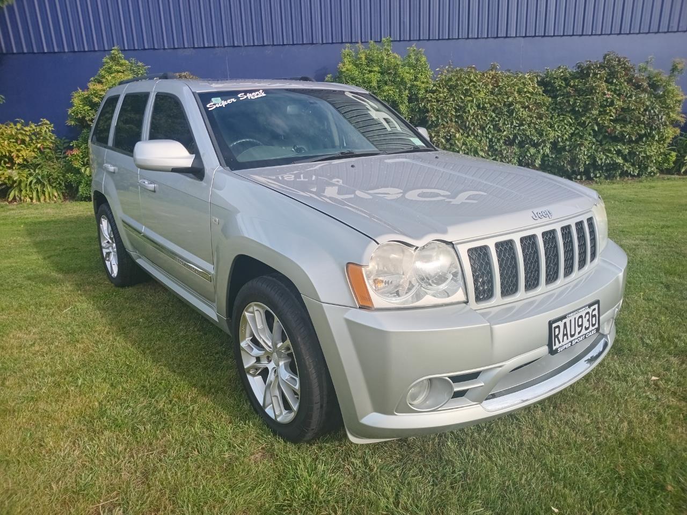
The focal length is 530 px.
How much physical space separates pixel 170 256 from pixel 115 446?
1291 mm

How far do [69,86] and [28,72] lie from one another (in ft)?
2.47

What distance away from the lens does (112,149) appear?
438cm

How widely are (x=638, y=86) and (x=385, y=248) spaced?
9.51 metres

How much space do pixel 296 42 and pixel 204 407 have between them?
8.56m

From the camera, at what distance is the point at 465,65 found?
10.2m

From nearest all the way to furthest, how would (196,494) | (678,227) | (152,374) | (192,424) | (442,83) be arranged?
(196,494)
(192,424)
(152,374)
(678,227)
(442,83)

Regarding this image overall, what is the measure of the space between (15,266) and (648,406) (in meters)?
5.71

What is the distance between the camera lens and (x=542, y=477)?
2.19m

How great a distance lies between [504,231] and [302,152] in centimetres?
144

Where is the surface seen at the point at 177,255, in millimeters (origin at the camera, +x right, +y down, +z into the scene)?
(-1036, -12, 3289)

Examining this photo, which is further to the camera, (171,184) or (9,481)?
(171,184)

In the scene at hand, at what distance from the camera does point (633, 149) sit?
9.41 metres

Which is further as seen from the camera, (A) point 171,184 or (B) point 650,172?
(B) point 650,172

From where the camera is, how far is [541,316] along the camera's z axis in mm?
2074

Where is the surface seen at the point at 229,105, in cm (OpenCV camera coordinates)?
(-69, -92, 320)

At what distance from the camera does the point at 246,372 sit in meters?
2.70

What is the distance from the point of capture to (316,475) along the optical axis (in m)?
2.24

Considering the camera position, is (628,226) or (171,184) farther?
(628,226)

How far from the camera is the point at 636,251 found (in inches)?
205

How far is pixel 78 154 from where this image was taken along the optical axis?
9109 millimetres

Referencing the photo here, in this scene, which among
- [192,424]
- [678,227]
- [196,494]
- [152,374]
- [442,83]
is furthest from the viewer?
[442,83]

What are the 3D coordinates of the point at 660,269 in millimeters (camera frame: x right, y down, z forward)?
(2805, 107, 4660)
